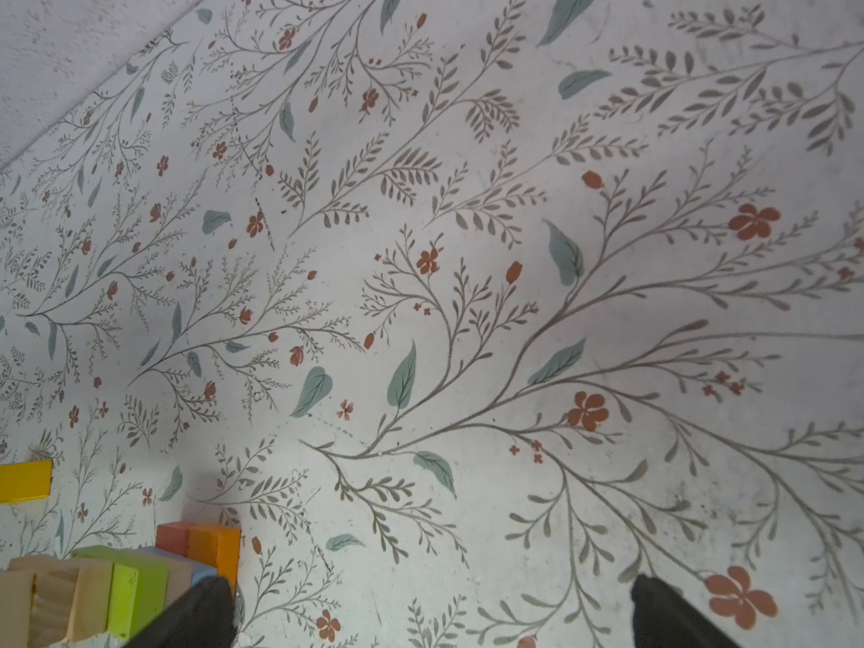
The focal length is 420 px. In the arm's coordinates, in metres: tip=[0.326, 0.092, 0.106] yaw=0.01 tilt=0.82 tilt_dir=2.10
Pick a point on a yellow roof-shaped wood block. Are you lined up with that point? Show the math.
Yellow roof-shaped wood block: at (20, 481)
Going straight down, the gripper lands at: (533, 538)
Offset right in the picture ≈ -0.424 m
Offset up in the picture ≈ 0.015 m
Picture right, in the arm's axes = (cos(yaw), sin(yaw)) = (cos(0.01), sin(0.01)) = (1.000, 0.010)
Picture up, in the arm's axes = (-sin(yaw), cos(yaw)) = (-0.010, 1.000)
Move = offset right × picture right + offset up × picture up = -0.424 × (1.000, 0.010) + 0.015 × (-0.010, 1.000) = (-0.424, 0.011) m
Goal = tip + move = (0.326, 0.092) + (-0.424, 0.011) = (-0.098, 0.103) m
Distance to move = √((-0.424)² + 0.011²) = 0.424 m
Lined up (within 0.02 m)? 0.424 ≥ 0.02, so no
